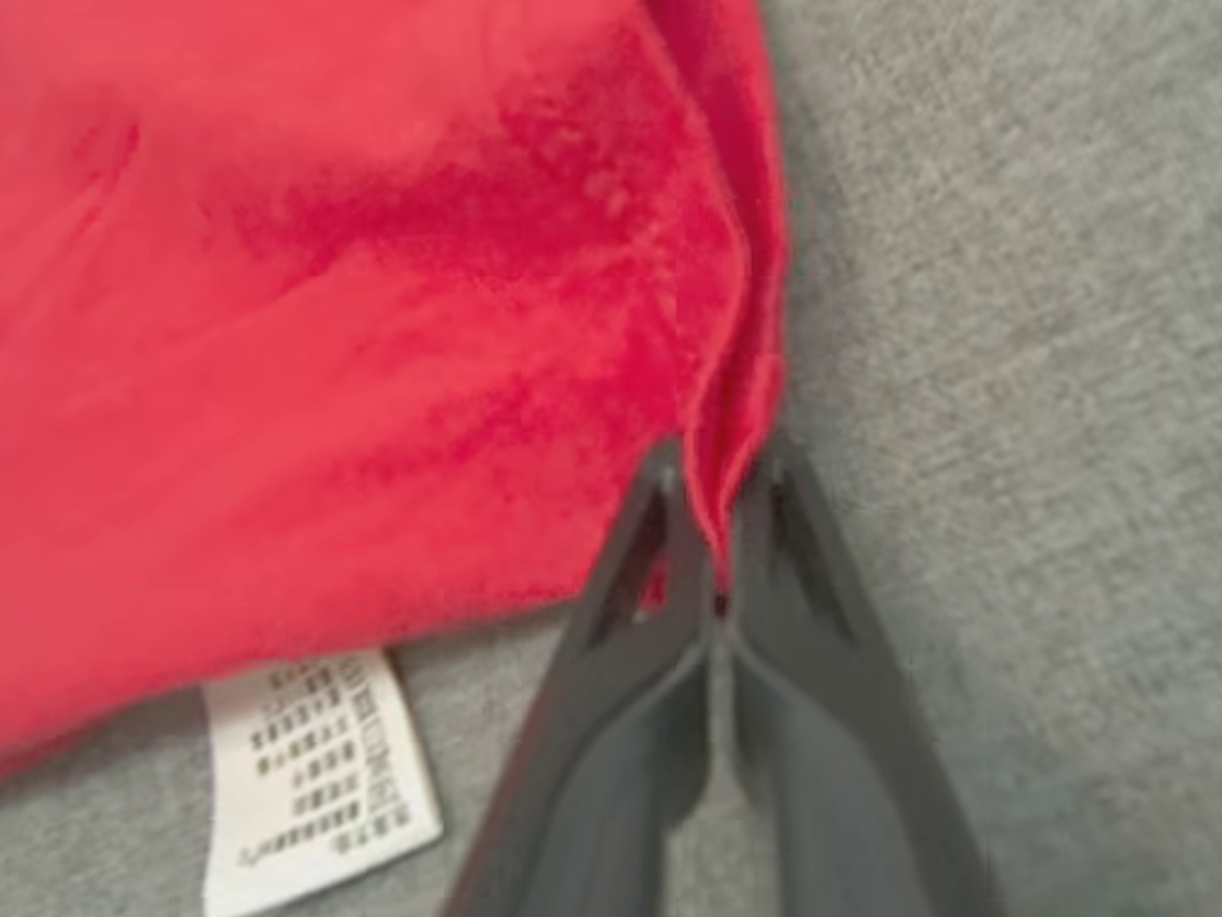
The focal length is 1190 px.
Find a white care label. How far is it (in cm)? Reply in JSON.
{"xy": [313, 772], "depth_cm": 11.1}
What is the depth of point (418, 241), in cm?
11.5
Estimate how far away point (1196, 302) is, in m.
0.083
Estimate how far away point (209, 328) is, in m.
0.130
